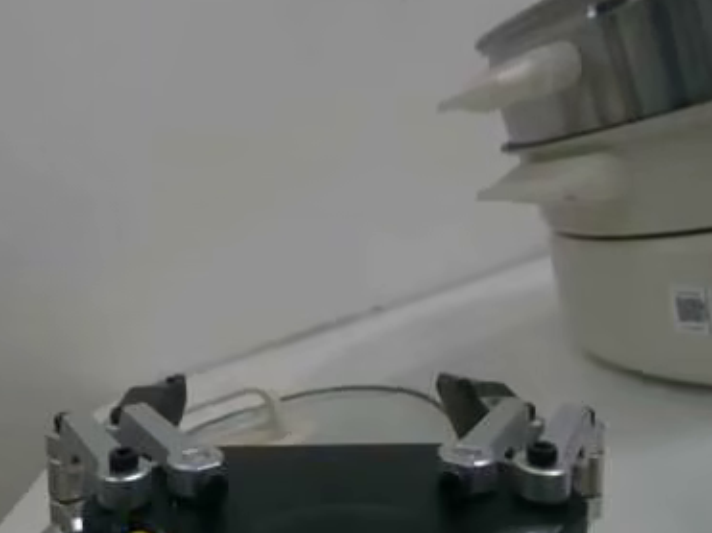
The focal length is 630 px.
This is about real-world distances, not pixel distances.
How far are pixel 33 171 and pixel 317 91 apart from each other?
334 mm

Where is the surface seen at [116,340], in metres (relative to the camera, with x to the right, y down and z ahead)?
(-0.281, 0.087, 0.714)

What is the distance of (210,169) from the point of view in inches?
27.32

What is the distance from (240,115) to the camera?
0.69 meters

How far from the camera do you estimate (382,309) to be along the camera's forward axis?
0.73 meters

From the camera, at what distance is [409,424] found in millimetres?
427

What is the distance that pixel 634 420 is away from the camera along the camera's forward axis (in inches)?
13.93

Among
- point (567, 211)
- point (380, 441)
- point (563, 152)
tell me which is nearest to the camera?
point (563, 152)

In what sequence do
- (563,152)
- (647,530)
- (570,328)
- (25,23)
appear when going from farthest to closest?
(25,23)
(570,328)
(563,152)
(647,530)

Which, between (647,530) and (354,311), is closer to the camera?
(647,530)

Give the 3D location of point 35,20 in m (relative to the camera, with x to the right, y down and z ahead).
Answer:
(-0.353, -0.271, 0.644)

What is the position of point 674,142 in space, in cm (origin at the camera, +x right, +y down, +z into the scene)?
(14.5, -5.7, 30.5)

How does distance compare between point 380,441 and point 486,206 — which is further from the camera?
point 486,206

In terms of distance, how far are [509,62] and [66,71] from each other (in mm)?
524

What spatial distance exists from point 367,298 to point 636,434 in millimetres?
420

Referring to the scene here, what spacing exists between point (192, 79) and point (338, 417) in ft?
1.36

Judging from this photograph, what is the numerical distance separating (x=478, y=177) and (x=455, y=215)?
0.05 metres

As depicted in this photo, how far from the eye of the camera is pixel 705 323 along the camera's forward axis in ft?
1.07

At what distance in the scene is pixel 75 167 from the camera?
0.68 m

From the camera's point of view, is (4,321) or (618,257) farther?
(4,321)

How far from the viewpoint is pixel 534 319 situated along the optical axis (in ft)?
1.81

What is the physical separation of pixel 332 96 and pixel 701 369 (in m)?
0.47

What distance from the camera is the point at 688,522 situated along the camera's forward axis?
0.27 m
